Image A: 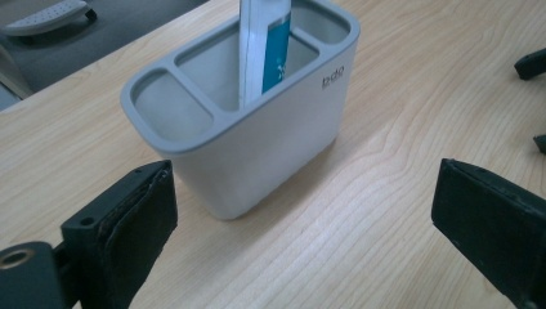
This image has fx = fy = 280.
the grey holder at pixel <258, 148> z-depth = 17.4 cm
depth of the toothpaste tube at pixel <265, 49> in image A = 17.9 cm
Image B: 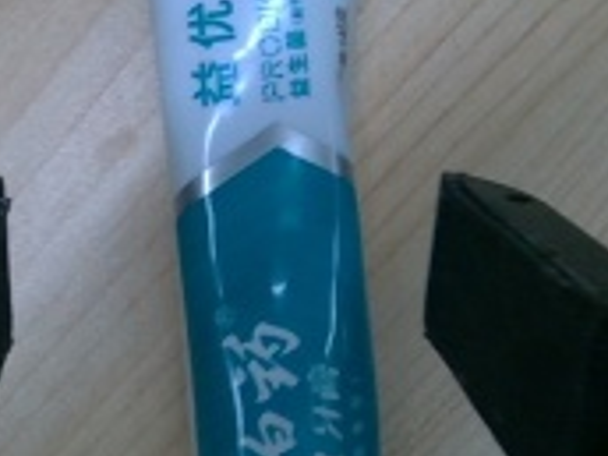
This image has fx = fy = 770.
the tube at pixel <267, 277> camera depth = 13.3 cm
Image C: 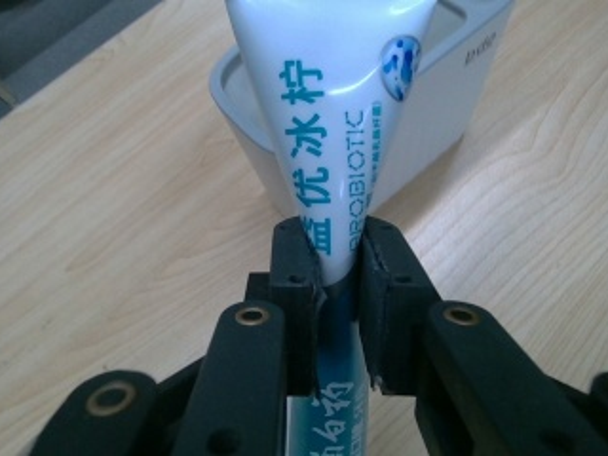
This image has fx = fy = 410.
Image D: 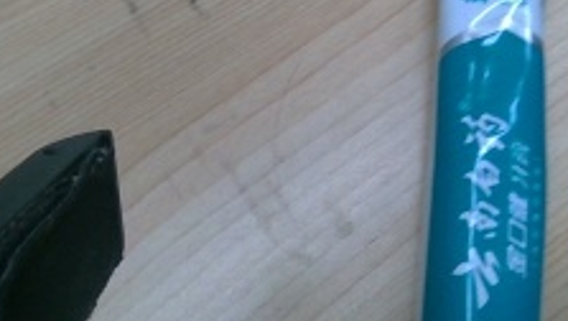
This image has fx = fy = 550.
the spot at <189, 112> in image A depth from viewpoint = 19.1 cm
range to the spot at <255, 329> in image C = 6.8 cm
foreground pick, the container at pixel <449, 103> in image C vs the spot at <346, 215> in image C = the spot at <346, 215> in image C
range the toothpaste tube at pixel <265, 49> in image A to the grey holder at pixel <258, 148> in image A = 6.4 cm
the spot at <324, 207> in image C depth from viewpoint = 8.4 cm
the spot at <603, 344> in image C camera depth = 22.6 cm
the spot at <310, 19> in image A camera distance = 20.9 cm
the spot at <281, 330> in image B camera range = 13.3 cm
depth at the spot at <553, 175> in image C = 26.9 cm
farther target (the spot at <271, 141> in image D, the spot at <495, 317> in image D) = the spot at <271, 141> in image D
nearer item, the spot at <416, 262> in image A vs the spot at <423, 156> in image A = the spot at <416, 262> in image A
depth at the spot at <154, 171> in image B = 15.1 cm
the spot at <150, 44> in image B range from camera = 14.8 cm
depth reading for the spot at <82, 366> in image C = 26.4 cm
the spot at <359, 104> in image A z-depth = 28.8 cm
